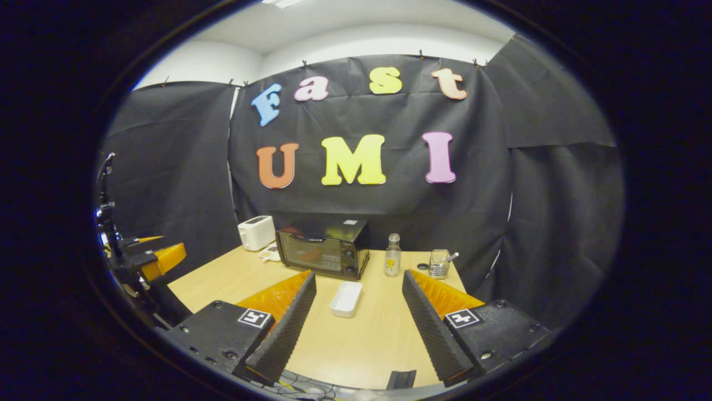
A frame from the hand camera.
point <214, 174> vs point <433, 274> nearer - Point <433, 274>.
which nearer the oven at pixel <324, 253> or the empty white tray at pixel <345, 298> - The empty white tray.
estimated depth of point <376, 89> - 76.6 cm.
